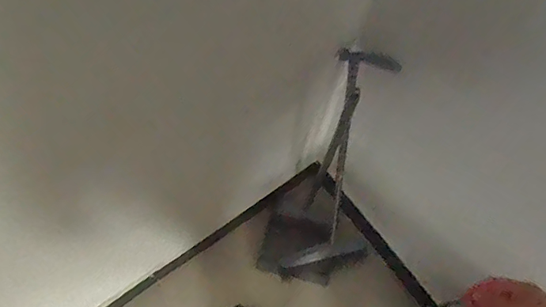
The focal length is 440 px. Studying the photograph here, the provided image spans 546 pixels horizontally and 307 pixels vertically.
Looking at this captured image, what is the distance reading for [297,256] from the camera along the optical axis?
125.6 cm

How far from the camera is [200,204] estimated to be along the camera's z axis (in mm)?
1186

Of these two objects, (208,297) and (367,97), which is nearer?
(367,97)

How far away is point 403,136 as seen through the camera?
0.89 meters

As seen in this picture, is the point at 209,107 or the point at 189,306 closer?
the point at 209,107

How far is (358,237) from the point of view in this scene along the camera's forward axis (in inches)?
51.06

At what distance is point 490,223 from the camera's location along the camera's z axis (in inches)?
33.95

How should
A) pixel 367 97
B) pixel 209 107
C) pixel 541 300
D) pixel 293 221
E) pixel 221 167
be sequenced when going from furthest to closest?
1. pixel 293 221
2. pixel 221 167
3. pixel 209 107
4. pixel 367 97
5. pixel 541 300

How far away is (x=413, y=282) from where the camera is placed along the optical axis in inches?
49.00

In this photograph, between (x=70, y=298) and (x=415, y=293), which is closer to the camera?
(x=70, y=298)

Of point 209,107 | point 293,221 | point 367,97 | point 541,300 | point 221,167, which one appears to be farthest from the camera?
point 293,221

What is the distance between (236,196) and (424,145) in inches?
21.10

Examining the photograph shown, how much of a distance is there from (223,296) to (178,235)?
0.716 ft

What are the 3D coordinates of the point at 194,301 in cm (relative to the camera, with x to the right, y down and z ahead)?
(-21.7, 40.9, 121.8)

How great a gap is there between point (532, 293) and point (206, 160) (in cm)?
78.8

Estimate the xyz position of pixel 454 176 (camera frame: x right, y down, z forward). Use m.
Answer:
(0.351, 0.044, 0.853)

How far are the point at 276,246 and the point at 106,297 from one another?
0.47 m

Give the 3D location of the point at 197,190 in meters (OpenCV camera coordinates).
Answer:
(-0.201, 0.098, 1.174)

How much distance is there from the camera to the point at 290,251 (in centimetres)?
127.9

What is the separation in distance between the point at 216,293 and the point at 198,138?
0.45 meters

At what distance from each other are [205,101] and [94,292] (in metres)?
0.58

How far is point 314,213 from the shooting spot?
4.467 ft

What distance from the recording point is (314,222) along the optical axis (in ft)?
4.46
